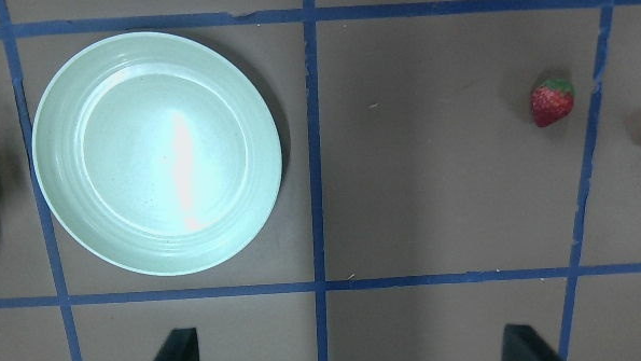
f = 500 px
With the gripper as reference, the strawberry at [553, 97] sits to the right.
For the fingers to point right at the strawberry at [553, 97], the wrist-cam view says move up.
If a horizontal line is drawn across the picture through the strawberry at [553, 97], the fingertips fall below it.
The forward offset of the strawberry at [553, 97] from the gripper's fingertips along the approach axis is 26.2 centimeters.
